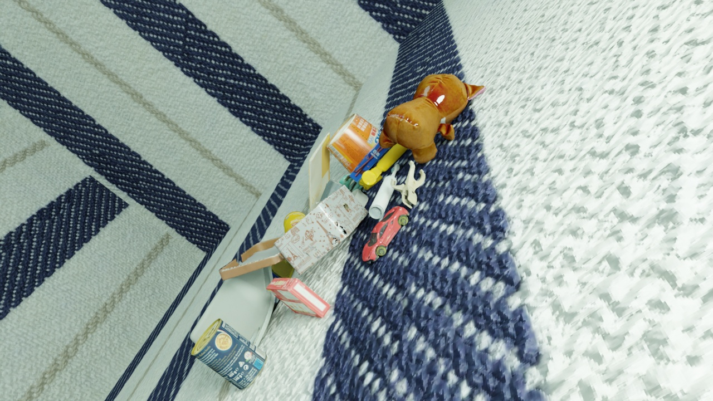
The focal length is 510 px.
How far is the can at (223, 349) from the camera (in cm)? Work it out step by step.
Edges: (203, 333), (259, 373)
True size ≈ 12.1 cm
Size in the image = √((259 − 203)² + (373 − 333)²) = 69 px
Distance = focal length × true size / size in the image = 510 × 12.1 / 69 = 89.4 cm
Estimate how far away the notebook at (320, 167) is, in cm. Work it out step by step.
Edges: (329, 133), (309, 210)
True size ≈ 21.8 cm
Size in the image = √((329 − 309)² + (210 − 133)²) = 80 px
Distance = focal length × true size / size in the image = 510 × 21.8 / 80 = 139.0 cm
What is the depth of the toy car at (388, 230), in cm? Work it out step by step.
Edges: (403, 207), (364, 261)
True size ≈ 10.7 cm
Size in the image = √((403 − 364)² + (261 − 207)²) = 67 px
Distance = focal length × true size / size in the image = 510 × 10.7 / 67 = 81.4 cm
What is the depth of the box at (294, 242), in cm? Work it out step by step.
Edges: (223, 280), (351, 193)
True size ≈ 29.8 cm
Size in the image = √((351 − 223)² + (280 − 193)²) = 155 px
Distance = focal length × true size / size in the image = 510 × 29.8 / 155 = 98.1 cm
